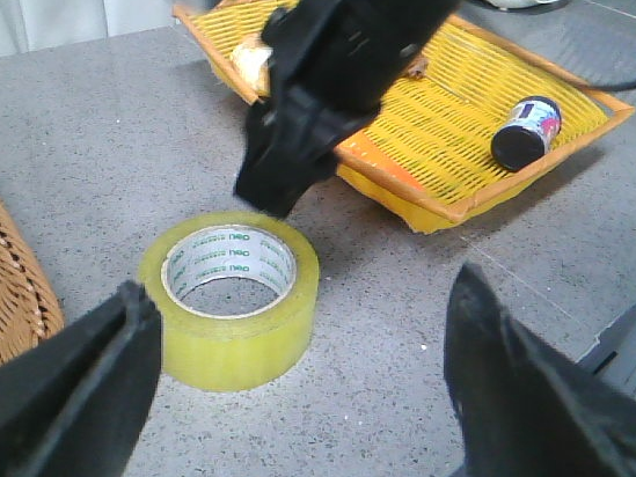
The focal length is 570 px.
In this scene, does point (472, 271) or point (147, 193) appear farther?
point (147, 193)

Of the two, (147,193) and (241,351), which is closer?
(241,351)

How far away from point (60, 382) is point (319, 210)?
40.4 centimetres

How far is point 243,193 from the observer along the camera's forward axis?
330 mm

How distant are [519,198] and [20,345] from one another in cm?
40.6

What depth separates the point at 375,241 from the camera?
0.452m

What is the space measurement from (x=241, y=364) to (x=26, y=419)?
0.265 metres

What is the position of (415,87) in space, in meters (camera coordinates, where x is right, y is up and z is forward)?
(0.113, 0.175, 0.649)

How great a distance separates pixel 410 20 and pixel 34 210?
34.5 cm

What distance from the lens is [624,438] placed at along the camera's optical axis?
0.224 ft

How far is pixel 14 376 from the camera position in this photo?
0.074m

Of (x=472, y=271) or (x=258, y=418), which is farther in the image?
(x=258, y=418)

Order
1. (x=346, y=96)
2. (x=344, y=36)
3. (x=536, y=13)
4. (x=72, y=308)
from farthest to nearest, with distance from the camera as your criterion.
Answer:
(x=536, y=13) > (x=72, y=308) > (x=346, y=96) > (x=344, y=36)

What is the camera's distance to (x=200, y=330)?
31.7 cm

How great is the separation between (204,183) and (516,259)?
0.874 ft

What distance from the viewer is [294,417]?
336 mm

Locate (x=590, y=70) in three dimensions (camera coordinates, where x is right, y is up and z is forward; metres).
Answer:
(0.358, 0.222, 0.741)

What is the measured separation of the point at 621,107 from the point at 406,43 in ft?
1.223

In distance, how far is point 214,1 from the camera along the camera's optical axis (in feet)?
0.833

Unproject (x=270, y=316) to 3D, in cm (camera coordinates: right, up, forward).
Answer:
(-2.7, -4.5, 32.8)

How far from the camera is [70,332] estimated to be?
0.086 m

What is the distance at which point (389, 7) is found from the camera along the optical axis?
24.0 cm

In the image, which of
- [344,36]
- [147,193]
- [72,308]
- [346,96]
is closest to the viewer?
[344,36]
